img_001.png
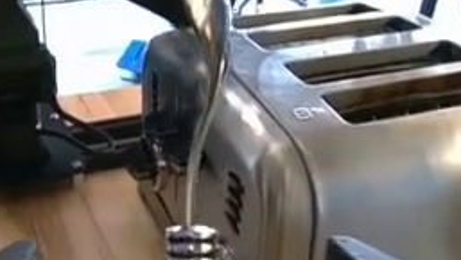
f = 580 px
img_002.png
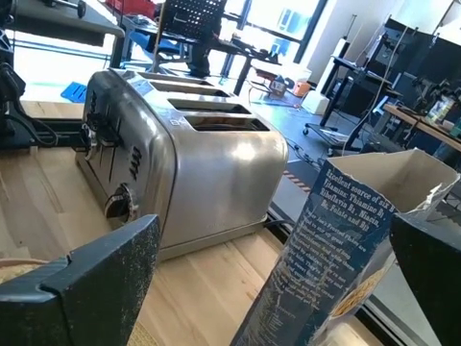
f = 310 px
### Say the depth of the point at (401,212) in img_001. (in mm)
Roughly 359 mm from the viewpoint.

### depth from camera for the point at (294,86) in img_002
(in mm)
Its depth is about 5281 mm.

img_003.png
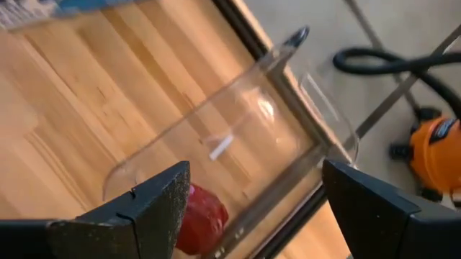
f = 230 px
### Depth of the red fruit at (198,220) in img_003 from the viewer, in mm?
It's roughly 256 mm from the lens.

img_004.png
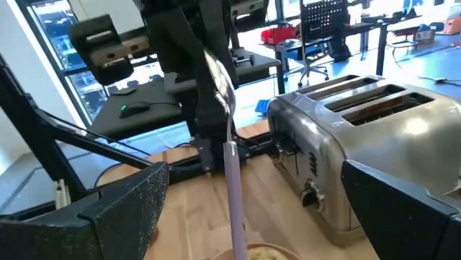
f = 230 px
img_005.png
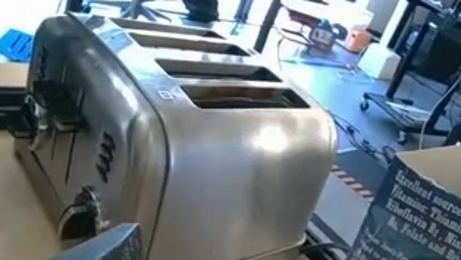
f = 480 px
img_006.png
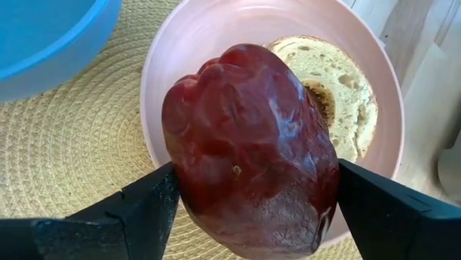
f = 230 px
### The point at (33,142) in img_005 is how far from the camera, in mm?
Close to 524 mm.

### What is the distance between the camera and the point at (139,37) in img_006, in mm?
Close to 169 mm.

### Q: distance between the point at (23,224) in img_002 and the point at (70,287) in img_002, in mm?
Close to 439 mm.

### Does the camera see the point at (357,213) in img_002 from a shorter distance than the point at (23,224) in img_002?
yes

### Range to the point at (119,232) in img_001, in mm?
540 mm or so.

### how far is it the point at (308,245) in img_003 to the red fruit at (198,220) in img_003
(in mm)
It's about 202 mm.

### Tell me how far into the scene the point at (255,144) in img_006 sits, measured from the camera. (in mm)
About 75 mm from the camera.

